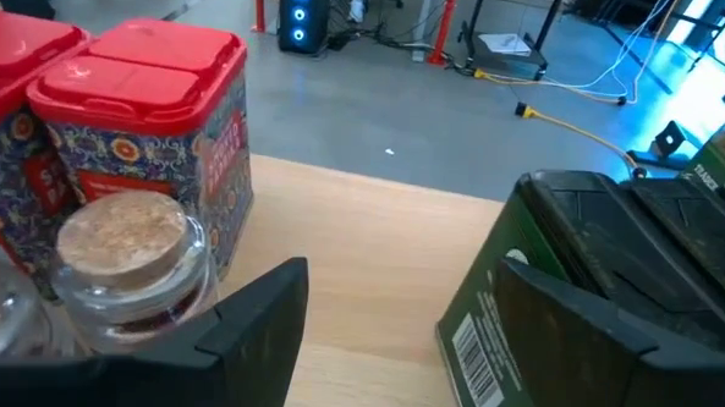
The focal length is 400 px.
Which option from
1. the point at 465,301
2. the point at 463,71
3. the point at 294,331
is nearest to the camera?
the point at 294,331

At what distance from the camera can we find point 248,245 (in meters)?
0.180

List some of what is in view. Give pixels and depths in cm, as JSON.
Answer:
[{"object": "dark green tin", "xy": [591, 258], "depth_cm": 8.8}, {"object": "corked jar", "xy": [133, 234], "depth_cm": 10.8}, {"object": "plank", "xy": [371, 270], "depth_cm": 17.8}]

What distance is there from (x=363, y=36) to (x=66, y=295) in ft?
9.884

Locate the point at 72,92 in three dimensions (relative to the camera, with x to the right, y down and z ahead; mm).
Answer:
(-78, -30, 107)

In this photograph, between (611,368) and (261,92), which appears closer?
(611,368)

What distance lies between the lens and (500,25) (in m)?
3.152

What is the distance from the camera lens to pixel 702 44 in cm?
333.4

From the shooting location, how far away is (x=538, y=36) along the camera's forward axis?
3.003 meters

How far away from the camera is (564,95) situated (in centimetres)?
262.9

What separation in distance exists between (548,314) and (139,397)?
74mm

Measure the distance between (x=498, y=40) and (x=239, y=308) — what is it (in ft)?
10.277

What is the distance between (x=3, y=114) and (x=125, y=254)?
51 millimetres

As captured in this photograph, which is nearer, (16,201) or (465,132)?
(16,201)

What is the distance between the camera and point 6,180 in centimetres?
11.3

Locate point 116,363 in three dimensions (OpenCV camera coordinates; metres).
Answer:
(-0.023, 0.015, 0.037)

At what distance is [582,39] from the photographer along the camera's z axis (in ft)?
11.459

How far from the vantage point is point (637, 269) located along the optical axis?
0.087m
